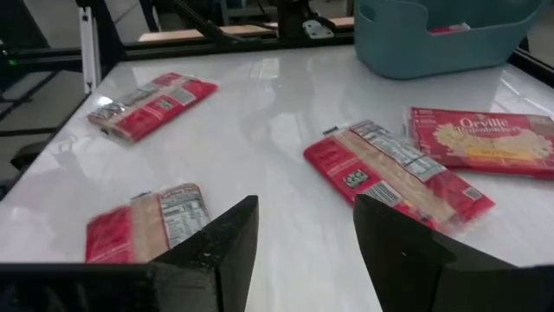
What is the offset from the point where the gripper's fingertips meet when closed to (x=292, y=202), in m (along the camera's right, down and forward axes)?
(0.003, 0.025, 0.165)

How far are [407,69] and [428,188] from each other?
0.238m

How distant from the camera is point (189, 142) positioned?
13.85 inches

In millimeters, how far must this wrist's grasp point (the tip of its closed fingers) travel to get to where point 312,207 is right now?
164

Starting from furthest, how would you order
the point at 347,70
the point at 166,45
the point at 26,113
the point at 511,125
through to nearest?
the point at 26,113 > the point at 166,45 > the point at 347,70 > the point at 511,125

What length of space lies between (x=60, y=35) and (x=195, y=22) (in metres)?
3.510

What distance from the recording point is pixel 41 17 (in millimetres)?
2906

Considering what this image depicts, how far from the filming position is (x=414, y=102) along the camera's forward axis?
1.304 ft

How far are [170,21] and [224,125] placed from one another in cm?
250.3

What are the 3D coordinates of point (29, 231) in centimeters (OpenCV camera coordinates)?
(-23.2, 6.9, 26.0)

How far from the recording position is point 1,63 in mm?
549

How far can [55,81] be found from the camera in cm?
256.2

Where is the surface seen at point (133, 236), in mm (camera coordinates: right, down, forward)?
(-122, 66, 235)

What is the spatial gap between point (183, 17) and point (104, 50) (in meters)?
0.162

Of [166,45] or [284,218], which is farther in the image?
[166,45]

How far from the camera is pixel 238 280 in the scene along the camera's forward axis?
75mm

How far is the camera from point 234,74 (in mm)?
490

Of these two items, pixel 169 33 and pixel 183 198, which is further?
pixel 169 33

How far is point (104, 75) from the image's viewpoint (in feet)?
1.675

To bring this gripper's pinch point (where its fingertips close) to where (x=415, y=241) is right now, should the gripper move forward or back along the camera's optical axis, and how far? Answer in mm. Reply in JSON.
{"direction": "back", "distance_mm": 42}

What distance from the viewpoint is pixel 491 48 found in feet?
1.403

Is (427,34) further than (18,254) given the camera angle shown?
Yes

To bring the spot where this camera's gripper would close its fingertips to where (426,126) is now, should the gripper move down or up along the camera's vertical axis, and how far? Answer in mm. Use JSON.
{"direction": "up", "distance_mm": 55}

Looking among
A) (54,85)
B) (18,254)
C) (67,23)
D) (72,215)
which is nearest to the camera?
(18,254)

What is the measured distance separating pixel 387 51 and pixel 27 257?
48.7 centimetres

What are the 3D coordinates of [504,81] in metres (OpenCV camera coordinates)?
(0.352, -0.119, 0.433)

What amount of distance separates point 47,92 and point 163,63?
2632mm
